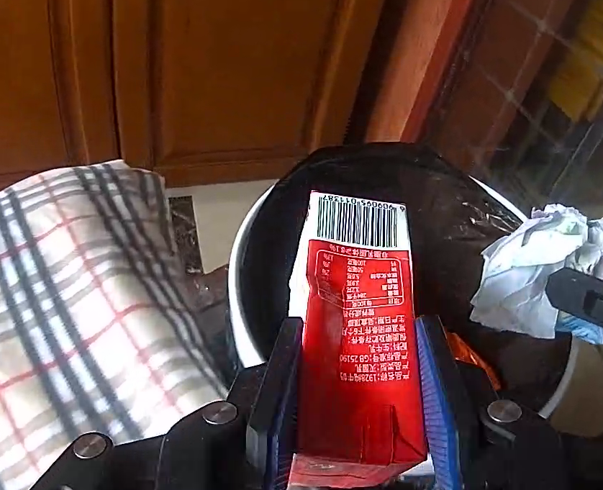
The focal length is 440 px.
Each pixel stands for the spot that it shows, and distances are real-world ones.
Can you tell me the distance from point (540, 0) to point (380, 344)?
553mm

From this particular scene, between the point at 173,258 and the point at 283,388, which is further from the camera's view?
the point at 173,258

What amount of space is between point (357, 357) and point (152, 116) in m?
0.751

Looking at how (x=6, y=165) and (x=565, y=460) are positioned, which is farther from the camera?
(x=6, y=165)

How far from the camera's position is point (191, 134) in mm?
813

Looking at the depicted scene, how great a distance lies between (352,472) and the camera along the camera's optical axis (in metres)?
0.102

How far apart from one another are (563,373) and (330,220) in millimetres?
175

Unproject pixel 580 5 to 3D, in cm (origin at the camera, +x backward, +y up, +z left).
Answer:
(-39.9, 27.9, -31.7)

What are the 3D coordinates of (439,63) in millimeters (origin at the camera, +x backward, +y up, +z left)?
(-609, 267, -199)

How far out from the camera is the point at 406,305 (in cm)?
11.7

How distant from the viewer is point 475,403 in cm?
8.0

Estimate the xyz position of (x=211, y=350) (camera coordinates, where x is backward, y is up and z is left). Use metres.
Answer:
(-0.237, -0.057, 0.049)

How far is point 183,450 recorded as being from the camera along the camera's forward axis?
0.070m

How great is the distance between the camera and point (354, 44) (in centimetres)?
72.6

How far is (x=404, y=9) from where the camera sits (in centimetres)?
67.1

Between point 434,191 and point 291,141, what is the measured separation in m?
0.630

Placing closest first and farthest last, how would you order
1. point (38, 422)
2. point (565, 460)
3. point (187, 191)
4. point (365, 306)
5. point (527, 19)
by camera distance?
point (565, 460), point (365, 306), point (38, 422), point (527, 19), point (187, 191)

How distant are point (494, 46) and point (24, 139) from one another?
80.0 cm

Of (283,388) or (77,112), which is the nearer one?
(283,388)

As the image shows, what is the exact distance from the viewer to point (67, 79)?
2.121ft

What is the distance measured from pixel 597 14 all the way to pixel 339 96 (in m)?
0.500

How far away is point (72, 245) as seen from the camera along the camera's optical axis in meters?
0.242

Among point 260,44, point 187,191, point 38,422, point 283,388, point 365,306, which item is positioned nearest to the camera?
point 283,388
